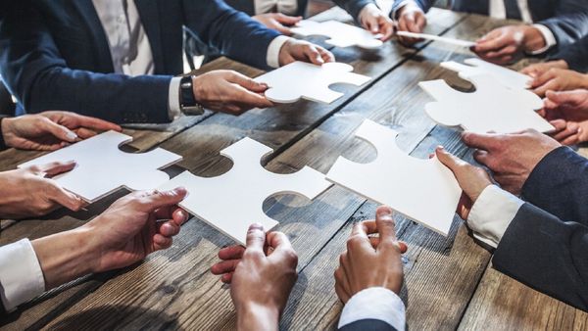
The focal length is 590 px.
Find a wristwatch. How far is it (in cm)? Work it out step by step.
Pixel: (188, 97)
Opposite edges: (183, 77), (193, 114)
Size in the image = sqrt((193 - 183)^2 + (114 - 77)^2) = 38 px
Real size ≈ 6.1 cm
Distance = focal length * real size / size in the image = 590 * 6.1 / 38 = 94.7 cm
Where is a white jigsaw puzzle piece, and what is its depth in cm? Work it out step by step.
Pixel: (243, 189)
Opposite edges: (161, 189), (323, 175)
Size in the image = sqrt((323 - 161)^2 + (189 - 175)^2) = 163 px
Real size ≈ 21.0 cm
Distance = focal length * real size / size in the image = 590 * 21.0 / 163 = 76.0 cm
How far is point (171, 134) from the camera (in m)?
0.938
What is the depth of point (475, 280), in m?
0.681
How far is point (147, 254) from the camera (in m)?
0.699
